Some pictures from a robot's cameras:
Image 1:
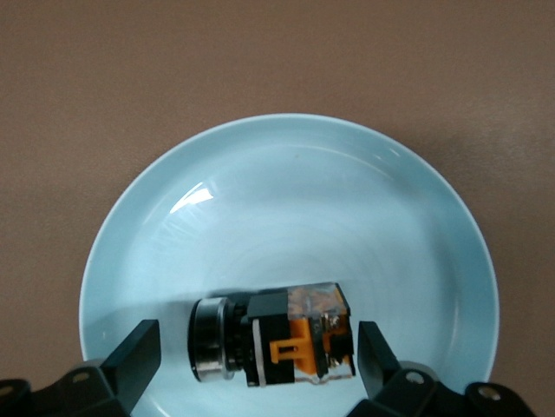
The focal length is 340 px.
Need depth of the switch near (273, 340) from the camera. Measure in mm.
about 134 mm

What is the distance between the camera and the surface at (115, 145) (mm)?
about 159 mm

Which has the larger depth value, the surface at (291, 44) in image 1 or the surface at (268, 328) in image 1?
the surface at (291, 44) in image 1

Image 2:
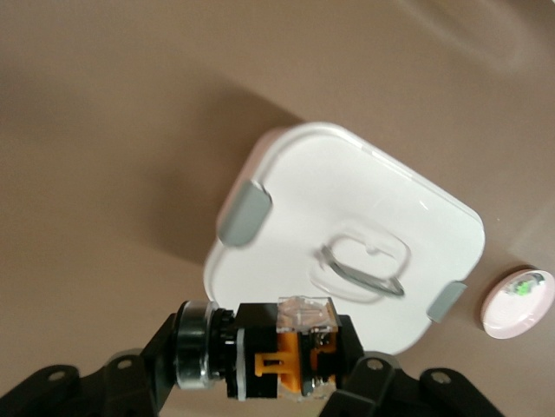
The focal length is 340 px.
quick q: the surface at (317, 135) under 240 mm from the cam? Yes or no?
no

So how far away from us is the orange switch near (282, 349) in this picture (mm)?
about 129 mm

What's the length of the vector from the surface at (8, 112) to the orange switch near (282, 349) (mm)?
about 423 mm

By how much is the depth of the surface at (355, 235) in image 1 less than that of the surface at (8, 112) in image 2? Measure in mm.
215 mm

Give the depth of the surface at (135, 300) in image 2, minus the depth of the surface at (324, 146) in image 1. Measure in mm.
356 mm

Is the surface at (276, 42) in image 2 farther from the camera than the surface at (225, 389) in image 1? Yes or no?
yes

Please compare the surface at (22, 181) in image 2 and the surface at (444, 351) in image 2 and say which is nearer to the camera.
the surface at (22, 181) in image 2

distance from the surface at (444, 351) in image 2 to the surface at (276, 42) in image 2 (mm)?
about 739 mm

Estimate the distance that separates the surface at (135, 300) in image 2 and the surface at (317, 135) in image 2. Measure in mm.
about 377 mm

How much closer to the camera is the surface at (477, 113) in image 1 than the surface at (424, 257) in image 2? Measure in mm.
254 mm

